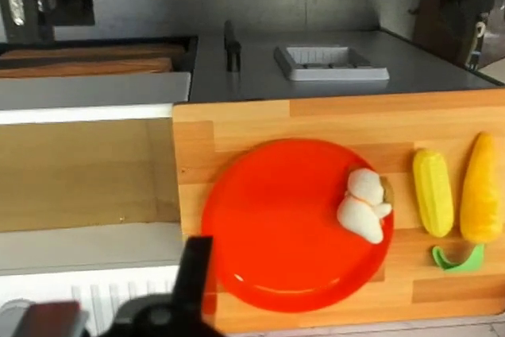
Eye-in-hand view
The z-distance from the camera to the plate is 56.5cm.
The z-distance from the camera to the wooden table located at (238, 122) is 53.2cm.
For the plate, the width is 18.9cm.
